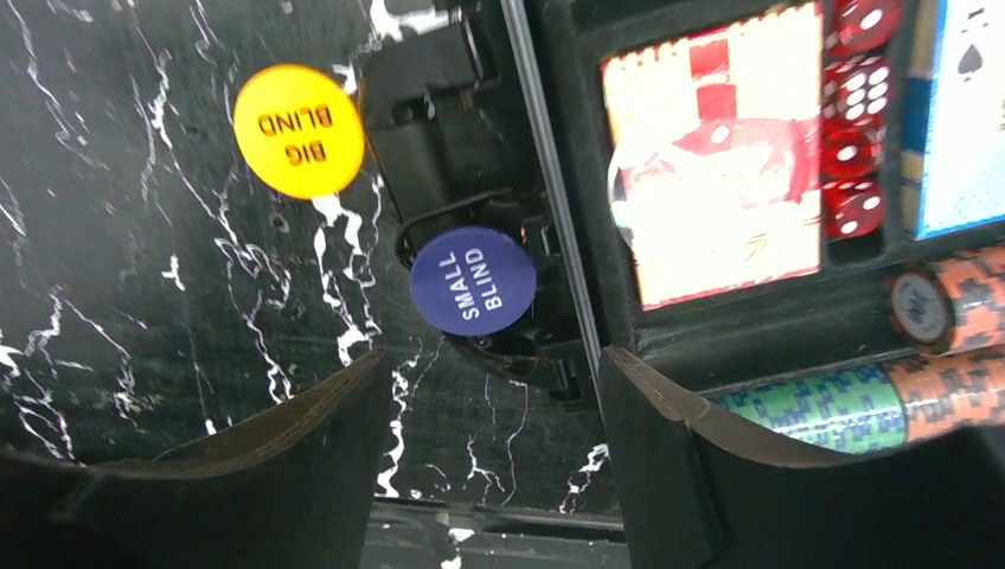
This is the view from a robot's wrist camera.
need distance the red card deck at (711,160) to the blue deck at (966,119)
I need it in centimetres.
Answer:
8.6 cm
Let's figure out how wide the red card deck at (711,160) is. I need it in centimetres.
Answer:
6.7 cm
